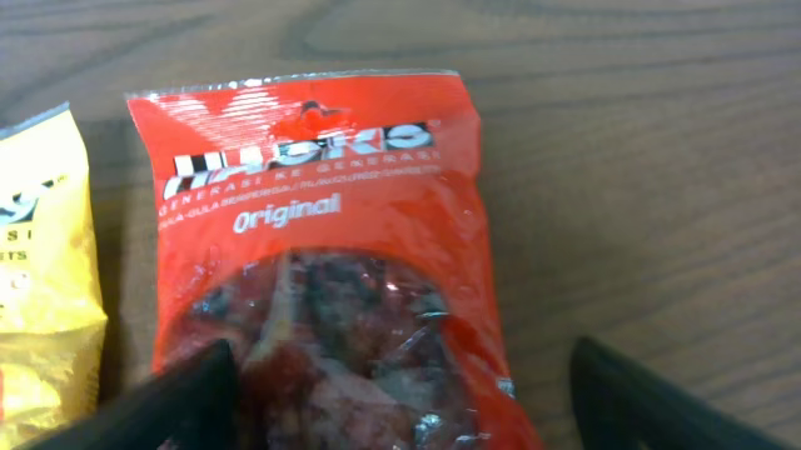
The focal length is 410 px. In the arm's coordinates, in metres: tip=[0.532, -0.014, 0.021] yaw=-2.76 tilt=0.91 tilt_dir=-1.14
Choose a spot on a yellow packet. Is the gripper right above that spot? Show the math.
Yellow packet: pixel (51, 305)
Where the gripper would land: (395, 371)
Error right in the picture ≈ -0.102 m
Error up in the picture ≈ 0.018 m
Picture right, in the arm's axes = (cos(yaw), sin(yaw)) = (cos(-2.76), sin(-2.76)) = (-0.928, -0.372)
Picture up, in the arm's axes = (-sin(yaw), cos(yaw)) = (0.372, -0.928)
Move = error right × picture right + error up × picture up = -0.102 × (-0.928, -0.372) + 0.018 × (0.372, -0.928) = (0.101, 0.021) m
New position = tip + move = (0.532, -0.014) + (0.101, 0.021) = (0.633, 0.007) m
Distance to move = √(0.101² + 0.021²) = 0.103 m
Lined up (within 0.02 m)? 0.103 ≥ 0.02, so no
